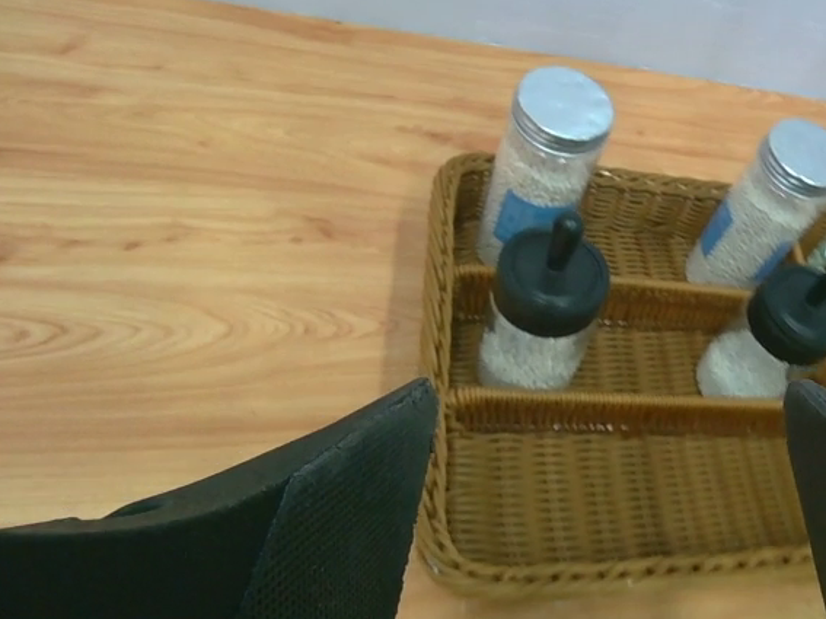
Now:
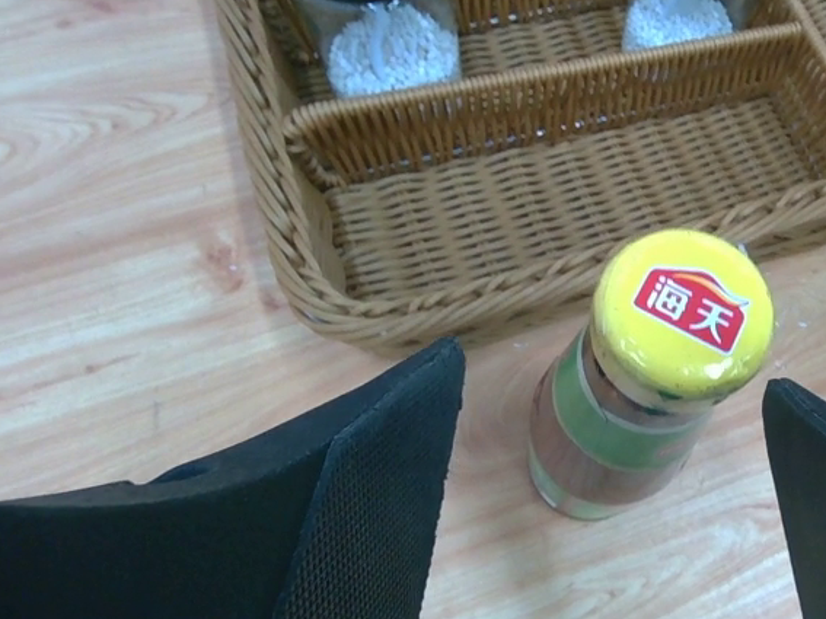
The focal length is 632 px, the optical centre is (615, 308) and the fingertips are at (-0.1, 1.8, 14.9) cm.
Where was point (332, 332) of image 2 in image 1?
[445, 583]
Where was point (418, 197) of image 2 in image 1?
[515, 456]
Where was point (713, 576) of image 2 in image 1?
out of view
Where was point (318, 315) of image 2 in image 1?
[436, 564]
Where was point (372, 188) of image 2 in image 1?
[483, 439]
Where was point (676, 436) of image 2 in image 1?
out of view
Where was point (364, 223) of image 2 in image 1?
[470, 468]
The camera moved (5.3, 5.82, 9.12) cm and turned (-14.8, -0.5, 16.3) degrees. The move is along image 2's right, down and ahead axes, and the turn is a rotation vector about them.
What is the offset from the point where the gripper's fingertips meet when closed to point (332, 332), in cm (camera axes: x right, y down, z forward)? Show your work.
Match in image 1: (445, 583)
Lens distortion: small
Corrected for the turn = (445, 583) rotated by (14.8, 0.5, -16.3) degrees = (519, 438)
Parallax in x = 519 - 332 = 187 px
Pixels from centre = 519 - 615 = -96 px
Depth = (focal length × move right - pixels from centre × move ahead) / parallax = (632 × 5.3 - (-96) × 9.12) / 187 = (3349.6 - (-875.52)) / 187 = 4225.12 / 187 = 22.6 cm
Right of the camera = (x - centre x) × depth / focal length = (332 - 615) × 22.6 / 632 = -10.1 cm
Down from the camera = (y - centre y) × depth / focal length = (332 - 308) × 22.6 / 632 = 0.9 cm
From the fingertips = (right, down, depth) - fingertips = (-10.1, 0.9, 22.6) - (-0.1, 1.8, 14.9) = (-10.0, -0.9, 7.7) cm
Would closing now pinch that exact spot? no
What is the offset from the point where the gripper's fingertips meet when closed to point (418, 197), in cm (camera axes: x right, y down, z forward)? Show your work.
Match in image 1: (515, 456)
Lens distortion: small
Corrected for the turn = (515, 456) rotated by (14.8, 0.5, -16.3) degrees = (545, 313)
Parallax in x = 545 - 418 = 127 px
Pixels from centre = 545 - 615 = -70 px
Depth = (focal length × move right - pixels from centre × move ahead) / parallax = (632 × 5.3 - (-70) × 9.12) / 127 = (3349.6 - (-638.4)) / 127 = 3988 / 127 = 31.4 cm
Right of the camera = (x - centre x) × depth / focal length = (418 - 615) × 31.4 / 632 = -9.8 cm
Down from the camera = (y - centre y) × depth / focal length = (197 - 308) × 31.4 / 632 = -5.5 cm
From the fingertips = (right, down, depth) - fingertips = (-9.8, -5.5, 31.4) - (-0.1, 1.8, 14.9) = (-9.7, -7.3, 16.5) cm
Would closing now pinch that exact spot? no
